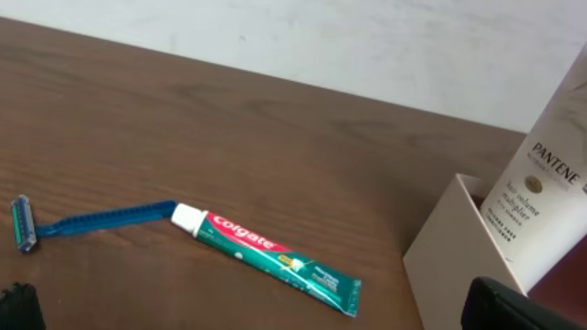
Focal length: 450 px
### What's the z-distance of the spot at (121, 103) from the camera?
A: 17.9 inches
B: 28.3 inches
C: 11.3 inches
A

### So how far away from us is the spot at (165, 207) in this picture?
A: 132.8 inches
B: 61.7 inches
C: 28.7 inches
D: 13.4 inches
D

### Estimate the distance between the camera and the spot at (85, 212).
A: 6.8 inches
B: 3.7 inches
C: 12.5 inches
C

### Camera distance of the spot at (187, 273)?
A: 6.4 inches
B: 22.4 inches
C: 41.9 inches
D: 12.0 inches
D

### Which is closer to where the photo was taken from, the spot at (265, 316) or the spot at (155, 177)?
A: the spot at (155, 177)
B: the spot at (265, 316)
B

### Range to the spot at (499, 249)?
A: 7.5 inches
B: 11.1 inches
B

### What's the length of the vector from the spot at (499, 249) to the spot at (155, 177)?
A: 2.5 inches
B: 10.3 inches
C: 6.5 inches
D: 4.1 inches
B

